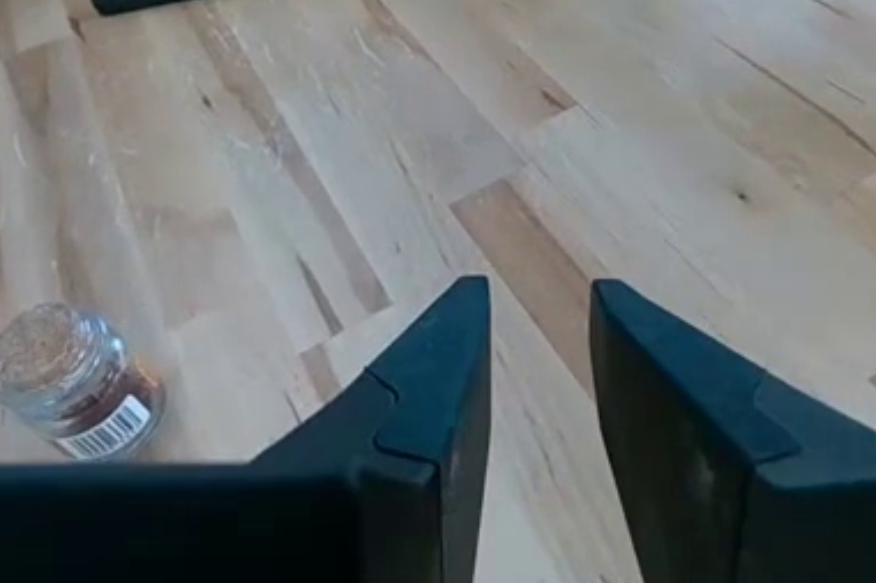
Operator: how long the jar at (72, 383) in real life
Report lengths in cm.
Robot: ~6.4 cm.
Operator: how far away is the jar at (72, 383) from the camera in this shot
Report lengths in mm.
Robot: ~246 mm.
